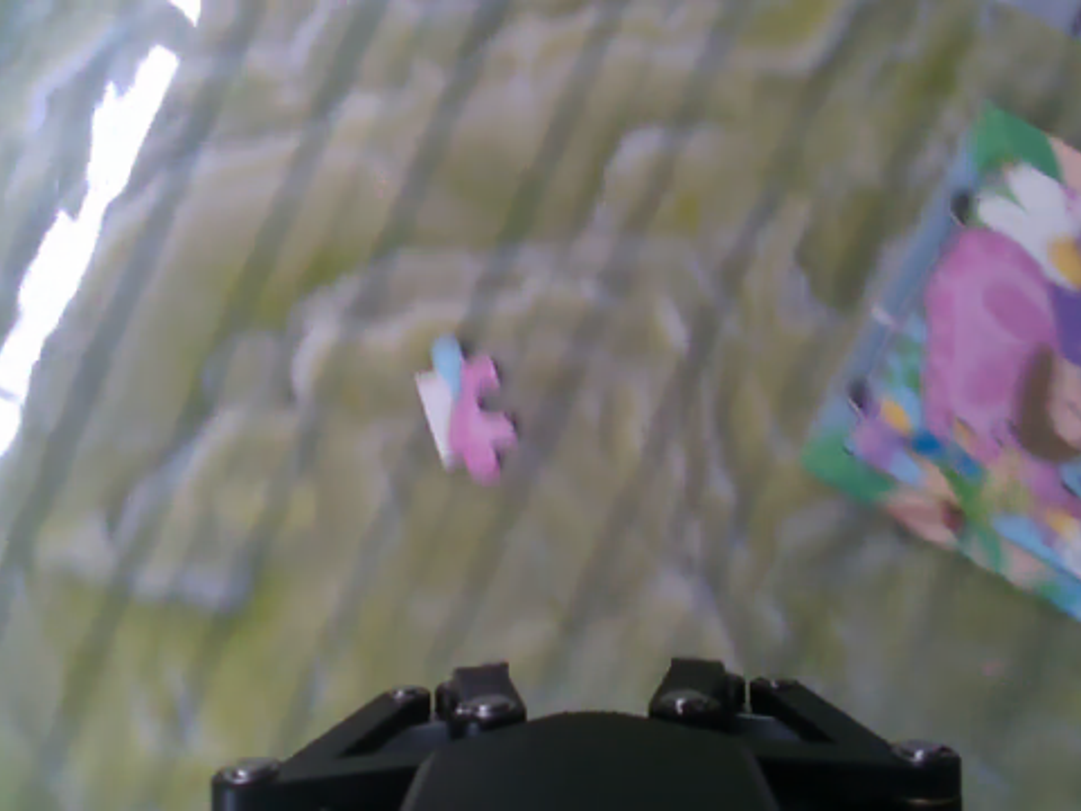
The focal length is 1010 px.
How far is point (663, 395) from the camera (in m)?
0.380
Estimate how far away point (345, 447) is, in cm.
38.2
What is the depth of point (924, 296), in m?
0.375
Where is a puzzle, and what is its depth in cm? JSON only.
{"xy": [476, 435], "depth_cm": 38.0}
